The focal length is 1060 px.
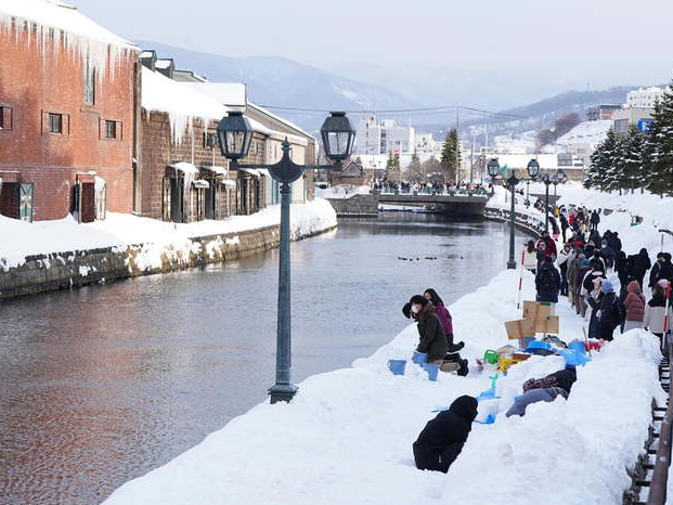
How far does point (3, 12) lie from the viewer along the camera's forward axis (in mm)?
32099

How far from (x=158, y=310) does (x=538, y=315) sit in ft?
35.3

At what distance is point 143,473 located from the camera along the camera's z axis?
1087 centimetres

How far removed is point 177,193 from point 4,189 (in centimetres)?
1427

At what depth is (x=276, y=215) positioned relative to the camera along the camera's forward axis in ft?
190

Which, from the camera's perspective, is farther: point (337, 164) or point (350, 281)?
point (350, 281)

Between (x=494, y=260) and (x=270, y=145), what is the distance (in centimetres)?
2492

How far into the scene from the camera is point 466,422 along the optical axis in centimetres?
963

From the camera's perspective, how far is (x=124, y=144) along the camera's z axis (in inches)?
1623

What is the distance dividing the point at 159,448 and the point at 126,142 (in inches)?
1212

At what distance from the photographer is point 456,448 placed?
9435mm

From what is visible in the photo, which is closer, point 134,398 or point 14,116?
point 134,398

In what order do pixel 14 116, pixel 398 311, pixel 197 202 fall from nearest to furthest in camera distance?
pixel 398 311 < pixel 14 116 < pixel 197 202

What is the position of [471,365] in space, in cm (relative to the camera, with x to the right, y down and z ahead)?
(203, 170, 1585)

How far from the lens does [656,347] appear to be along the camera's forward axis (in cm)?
1476

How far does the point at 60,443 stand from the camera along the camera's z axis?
477 inches

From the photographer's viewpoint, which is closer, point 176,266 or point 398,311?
point 398,311

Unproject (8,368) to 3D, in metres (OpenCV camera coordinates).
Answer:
(-5.38, 1.91, 17.17)

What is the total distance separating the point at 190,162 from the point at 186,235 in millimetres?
9615

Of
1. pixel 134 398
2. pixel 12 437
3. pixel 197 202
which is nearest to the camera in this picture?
pixel 12 437

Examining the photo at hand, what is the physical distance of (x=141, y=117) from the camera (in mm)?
43383

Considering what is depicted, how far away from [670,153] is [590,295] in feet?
96.5

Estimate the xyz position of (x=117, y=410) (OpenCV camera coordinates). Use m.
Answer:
(-2.95, 2.12, 14.13)
